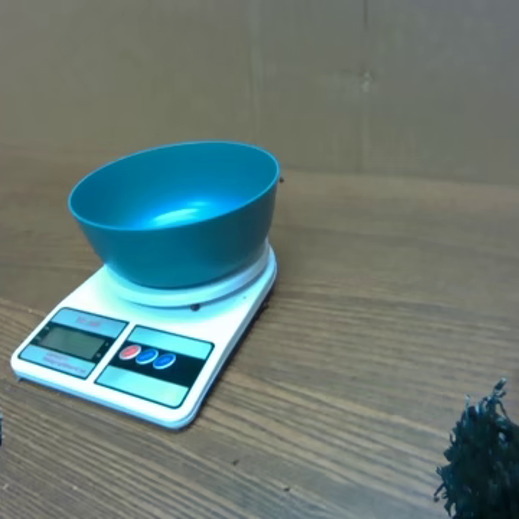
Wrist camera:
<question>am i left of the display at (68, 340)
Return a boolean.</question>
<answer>false</answer>
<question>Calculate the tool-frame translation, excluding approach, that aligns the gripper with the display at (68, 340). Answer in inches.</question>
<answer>4.8 to the left / 5.2 down</answer>
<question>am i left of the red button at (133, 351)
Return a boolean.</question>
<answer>false</answer>
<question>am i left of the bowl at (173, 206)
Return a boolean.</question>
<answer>false</answer>
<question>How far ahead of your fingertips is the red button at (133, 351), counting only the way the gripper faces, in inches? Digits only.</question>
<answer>7.9</answer>
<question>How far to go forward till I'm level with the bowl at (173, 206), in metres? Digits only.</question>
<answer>0.360</answer>
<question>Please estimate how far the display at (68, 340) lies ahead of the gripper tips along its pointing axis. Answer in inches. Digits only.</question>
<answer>8.7</answer>
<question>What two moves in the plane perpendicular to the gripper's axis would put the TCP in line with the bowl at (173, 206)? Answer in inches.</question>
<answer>2.2 to the left / 2.9 down</answer>
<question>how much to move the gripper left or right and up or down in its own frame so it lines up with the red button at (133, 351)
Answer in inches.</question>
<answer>2.7 to the left / 5.0 down</answer>
